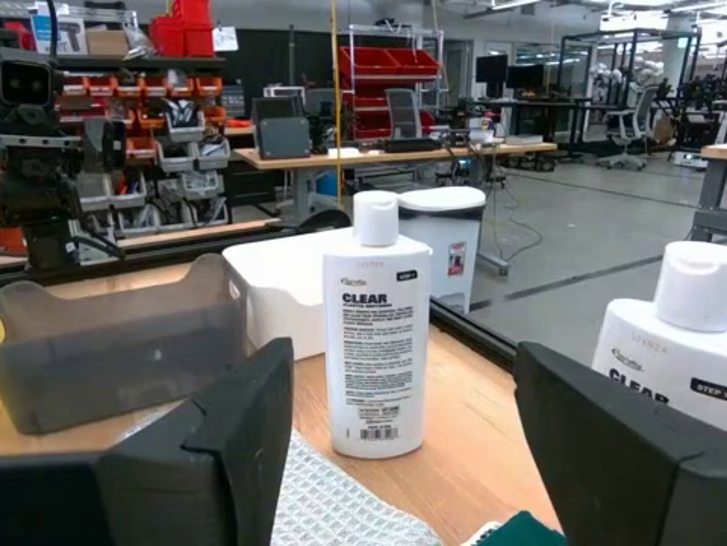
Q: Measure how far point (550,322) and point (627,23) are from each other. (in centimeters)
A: I'd say 455.9cm.
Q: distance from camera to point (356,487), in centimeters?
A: About 30.5cm from the camera.
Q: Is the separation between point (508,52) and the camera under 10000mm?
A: yep
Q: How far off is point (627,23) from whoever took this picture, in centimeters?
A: Maybe 533.5cm.
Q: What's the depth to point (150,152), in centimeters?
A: Its depth is about 219.3cm.
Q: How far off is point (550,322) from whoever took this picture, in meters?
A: Approximately 2.495m.
